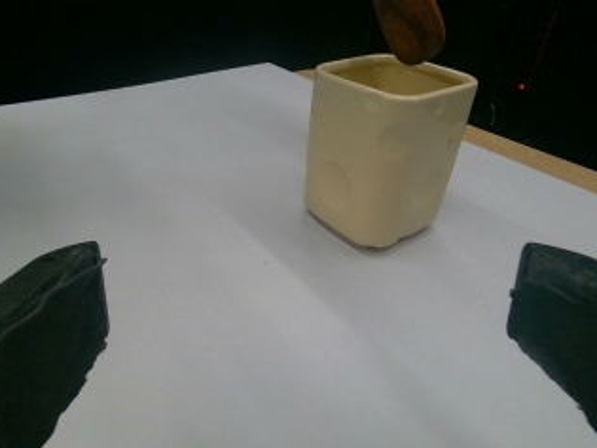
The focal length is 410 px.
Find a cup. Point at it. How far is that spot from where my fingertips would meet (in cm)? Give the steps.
Where the fingertips would meet: at (302, 251), depth ≈ 11.2 cm
Cup: at (385, 154), depth ≈ 23.8 cm
Ahead = object depth - fingertip depth = 23.8 - 11.2 = 12.6 cm
Right of the fingertips ≈ 5.8 cm
Down from the fingertips ≈ -4.9 cm
Total distance = √(ahead² + right² + down²) = √(12.6² + 5.8² + (-4.9)²) = 14.7 cm
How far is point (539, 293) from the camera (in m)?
0.078
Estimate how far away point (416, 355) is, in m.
0.217
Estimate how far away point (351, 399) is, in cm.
19.6
